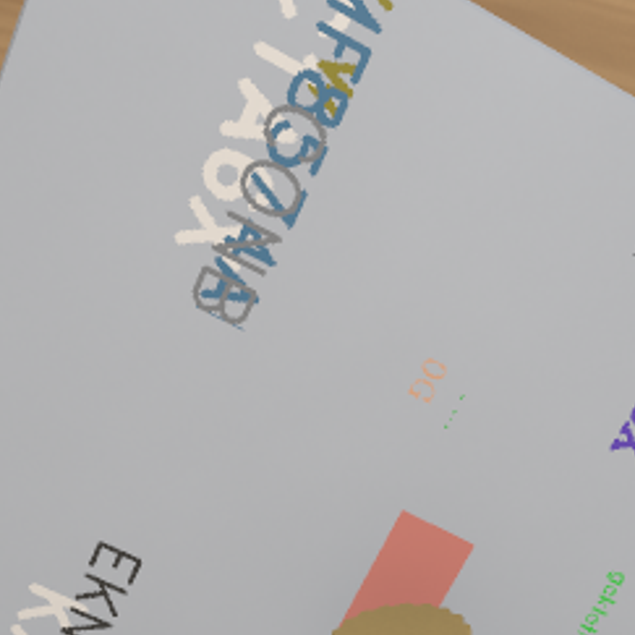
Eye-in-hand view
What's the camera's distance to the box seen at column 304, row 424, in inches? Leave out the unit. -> 4.0
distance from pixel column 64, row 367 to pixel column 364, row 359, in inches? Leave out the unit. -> 1.6
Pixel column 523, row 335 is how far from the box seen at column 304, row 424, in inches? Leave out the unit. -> 1.3
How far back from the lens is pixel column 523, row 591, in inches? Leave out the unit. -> 4.0
